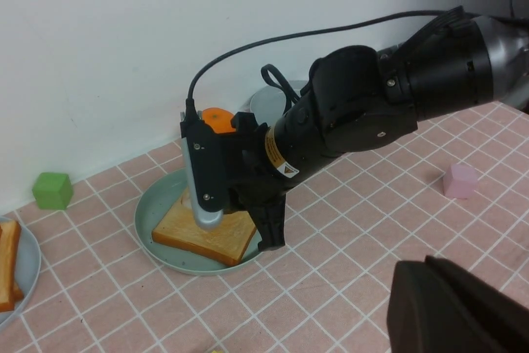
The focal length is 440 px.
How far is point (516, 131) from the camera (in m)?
0.767
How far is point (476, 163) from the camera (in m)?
0.697
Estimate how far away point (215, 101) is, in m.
0.728
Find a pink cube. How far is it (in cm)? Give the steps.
Location: (459, 178)
Edge pixels: (460, 164), (460, 198)
Size in pixels = 198 − 164 = 34 px
True size ≈ 4.8 cm
Depth = focal length × true size / size in pixels = 440 × 4.8 / 34 = 62.1 cm
